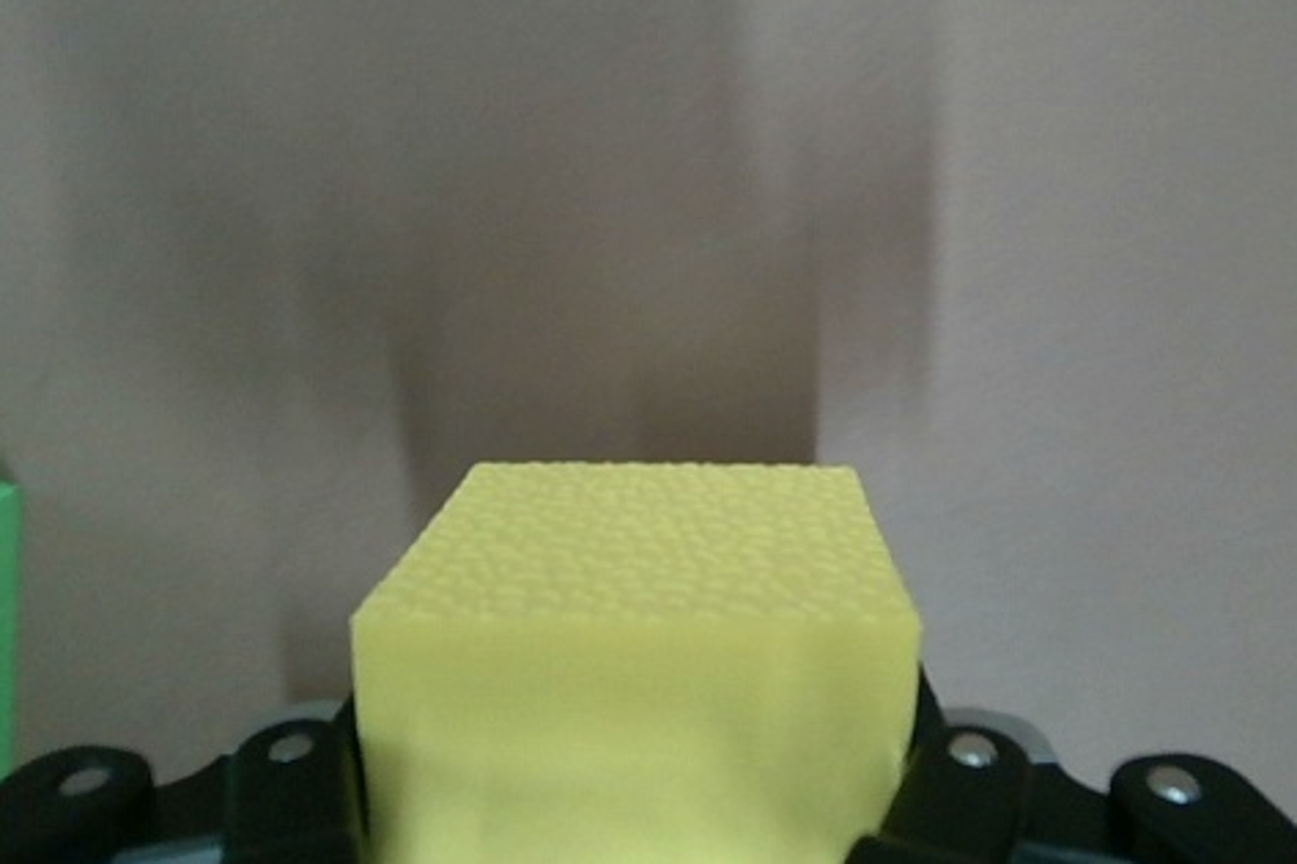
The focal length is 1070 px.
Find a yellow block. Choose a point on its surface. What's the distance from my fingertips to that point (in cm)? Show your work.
Where the fingertips would meet: at (657, 696), depth ≈ 16.4 cm
Yellow block: at (640, 673), depth ≈ 11.1 cm
Ahead = object depth - fingertip depth = 11.1 - 16.4 = -5.3 cm
Right of the fingertips ≈ 0.2 cm
Down from the fingertips ≈ -2.3 cm
Total distance = √(ahead² + right² + down²) = √((-5.3)² + 0.2² + (-2.3)²) = 5.8 cm
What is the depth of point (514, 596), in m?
0.116
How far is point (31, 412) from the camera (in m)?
0.183
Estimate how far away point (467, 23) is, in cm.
17.3
